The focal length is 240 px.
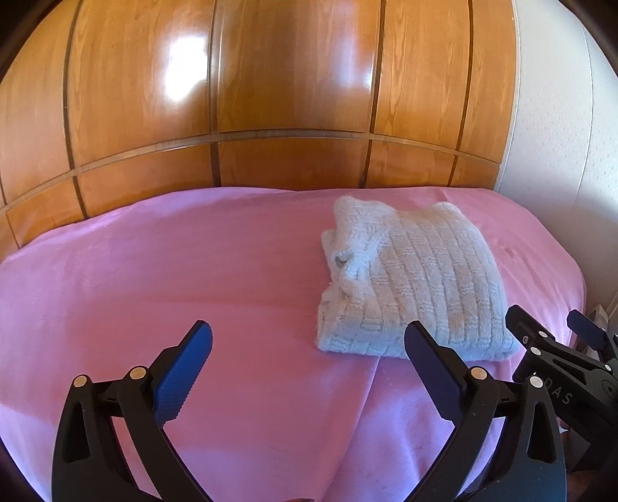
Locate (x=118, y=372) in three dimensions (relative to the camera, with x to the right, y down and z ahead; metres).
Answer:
(-0.204, 0.121, 0.173)

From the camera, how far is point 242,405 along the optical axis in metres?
0.183

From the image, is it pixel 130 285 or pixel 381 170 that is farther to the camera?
pixel 381 170

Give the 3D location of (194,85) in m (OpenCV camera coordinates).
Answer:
(-0.261, -0.398, 0.388)

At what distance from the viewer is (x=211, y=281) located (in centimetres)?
31.1

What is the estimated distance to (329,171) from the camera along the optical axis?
25.00 inches

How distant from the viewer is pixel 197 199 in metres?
0.481

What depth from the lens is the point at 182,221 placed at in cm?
42.0

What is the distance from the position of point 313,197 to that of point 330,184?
14.5cm

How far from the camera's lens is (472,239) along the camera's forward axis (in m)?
0.270

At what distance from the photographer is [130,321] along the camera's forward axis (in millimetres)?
227

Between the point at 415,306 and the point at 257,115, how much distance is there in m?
0.525

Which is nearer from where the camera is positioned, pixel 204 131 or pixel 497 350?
pixel 497 350

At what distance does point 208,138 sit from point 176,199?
0.166 m

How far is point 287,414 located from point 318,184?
0.589 metres

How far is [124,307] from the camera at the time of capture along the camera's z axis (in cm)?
24.0

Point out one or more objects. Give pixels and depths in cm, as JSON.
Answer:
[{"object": "glossy wooden panel wall", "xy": [270, 97], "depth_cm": 46.4}, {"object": "pink blanket", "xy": [174, 263], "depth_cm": 33.2}, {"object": "white knit garment", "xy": [413, 286], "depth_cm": 23.6}]

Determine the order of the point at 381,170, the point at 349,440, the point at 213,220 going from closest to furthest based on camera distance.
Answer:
the point at 349,440, the point at 213,220, the point at 381,170
